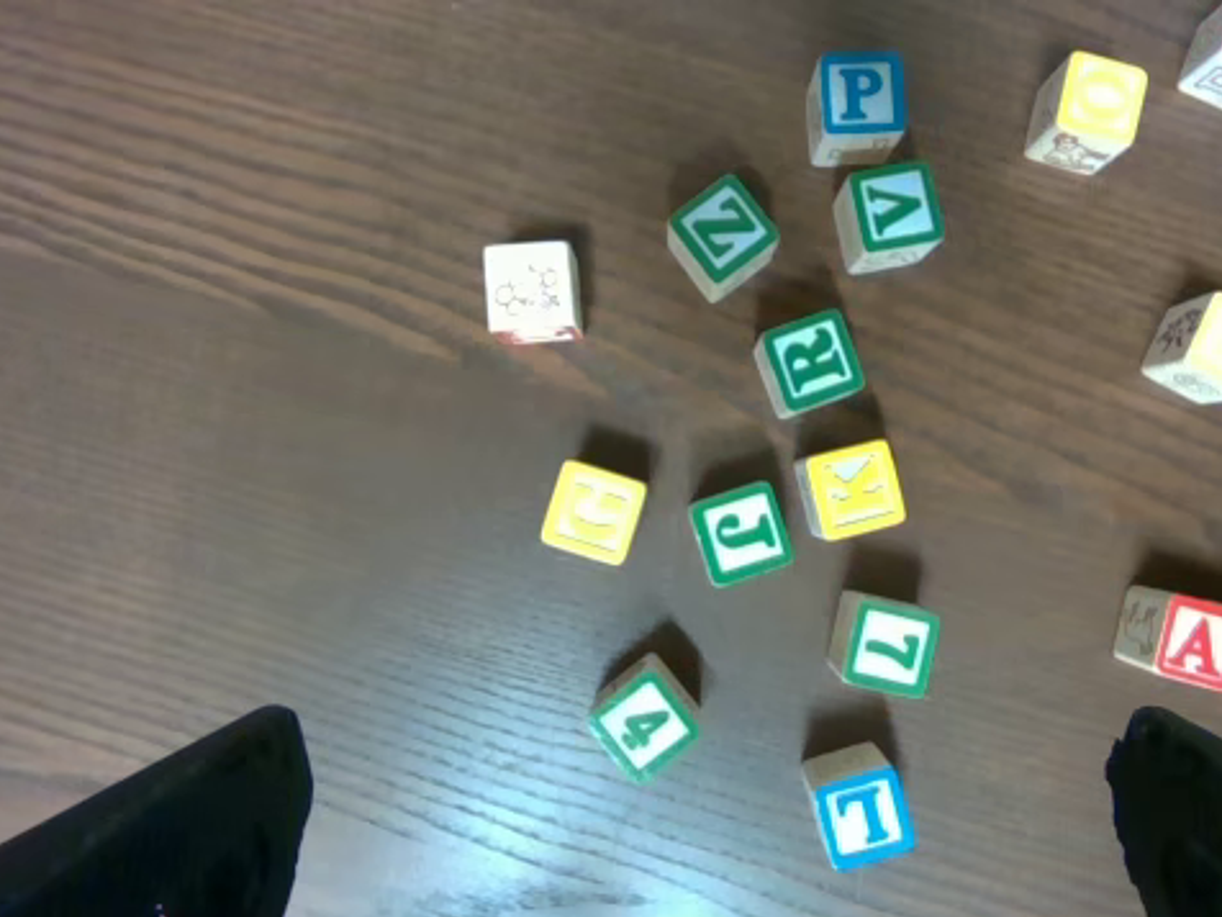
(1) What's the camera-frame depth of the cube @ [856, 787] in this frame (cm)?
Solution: around 28.9 cm
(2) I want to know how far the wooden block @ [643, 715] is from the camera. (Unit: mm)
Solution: around 287 mm
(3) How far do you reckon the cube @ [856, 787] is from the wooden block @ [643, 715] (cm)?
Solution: around 7.8 cm
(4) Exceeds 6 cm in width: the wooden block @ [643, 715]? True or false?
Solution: false
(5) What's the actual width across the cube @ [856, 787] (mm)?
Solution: around 30 mm
